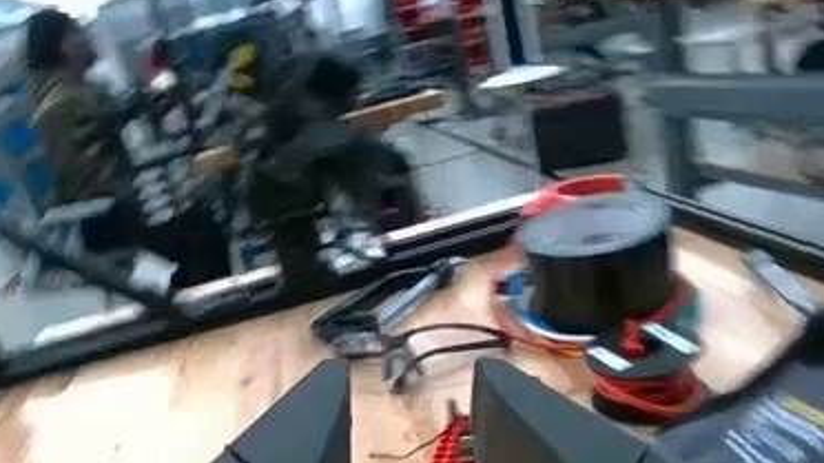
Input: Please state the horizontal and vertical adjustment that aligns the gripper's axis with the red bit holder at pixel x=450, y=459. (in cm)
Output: 5.0cm right / 18.6cm down
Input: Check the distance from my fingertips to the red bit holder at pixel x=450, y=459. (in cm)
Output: about 31.5cm
